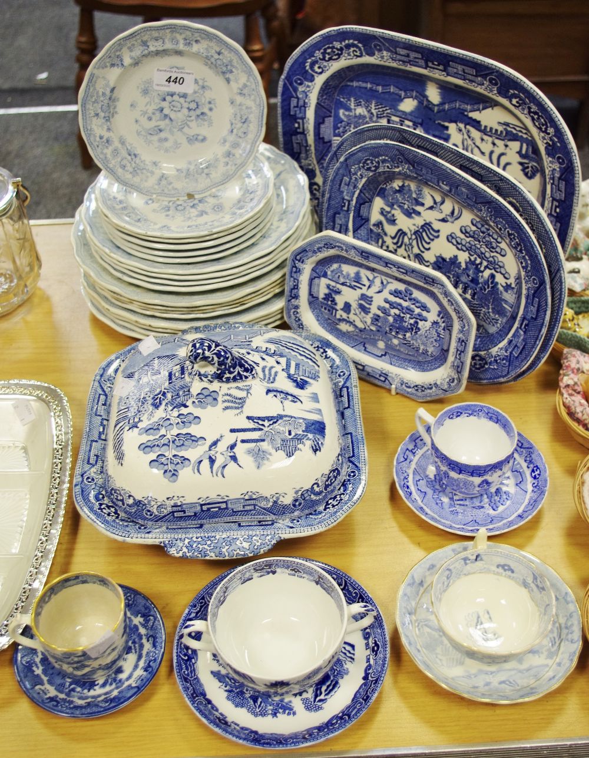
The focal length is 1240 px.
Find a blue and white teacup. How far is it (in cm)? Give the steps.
Position in the image: (277, 623)
Edge pixels: (180, 636), (374, 612)
Size in the image = √((374 - 180)² + (636 - 612)²) = 195 px
True size ≈ 16.1 cm
Depth = focal length × true size / size in the image = 1240 × 16.1 / 195 = 102.4 cm
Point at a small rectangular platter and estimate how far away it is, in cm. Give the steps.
Position in the image: (381, 315)
Edge pixels: (291, 254), (467, 371)
Size in the image = √((467 - 291)² + (371 - 254)²) = 211 px
True size ≈ 21.0 cm
Depth = focal length × true size / size in the image = 1240 × 21.0 / 211 = 123.4 cm
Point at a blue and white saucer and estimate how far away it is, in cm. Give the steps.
Position in the image: (284, 709)
Edge pixels: (185, 696), (386, 670)
Size in the image = √((386 - 185)² + (696 - 670)²) = 203 px
True size ≈ 16.2 cm
Depth = focal length × true size / size in the image = 1240 × 16.2 / 203 = 99.0 cm
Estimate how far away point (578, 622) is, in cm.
102.5
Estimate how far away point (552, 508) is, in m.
1.137
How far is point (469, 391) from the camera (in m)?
1.248
